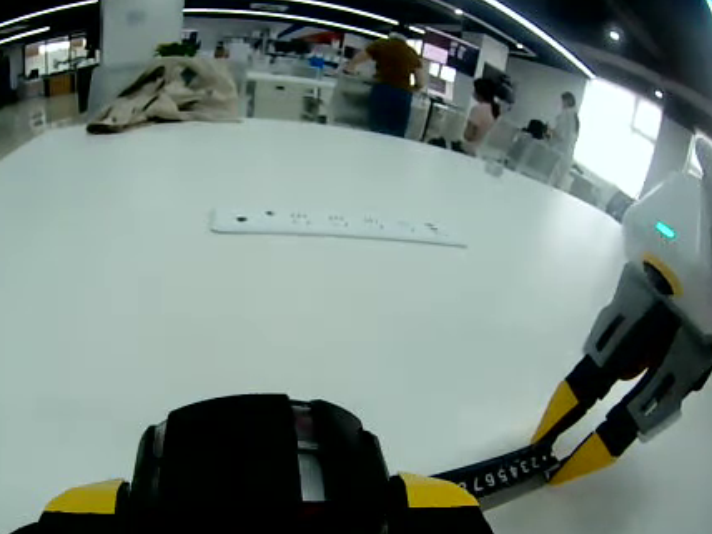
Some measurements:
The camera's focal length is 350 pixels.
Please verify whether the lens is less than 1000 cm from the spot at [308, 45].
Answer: Yes
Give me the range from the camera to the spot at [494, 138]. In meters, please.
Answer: I'd estimate 2.718 m.
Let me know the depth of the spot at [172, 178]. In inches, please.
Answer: That's 15.8 in.
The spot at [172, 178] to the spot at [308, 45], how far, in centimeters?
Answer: Best guess: 586.3 cm.
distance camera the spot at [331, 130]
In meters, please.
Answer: 0.845 m from the camera.
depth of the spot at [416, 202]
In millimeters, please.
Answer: 518 mm, roughly.
